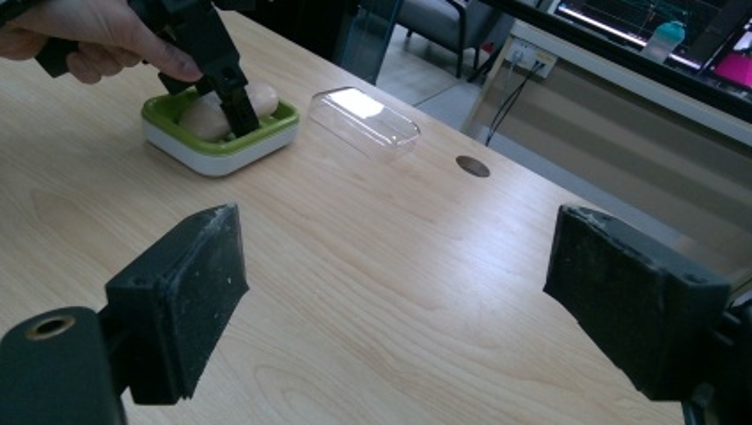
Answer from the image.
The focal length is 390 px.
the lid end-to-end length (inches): 5.0
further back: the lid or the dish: lid
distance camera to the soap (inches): 13.0
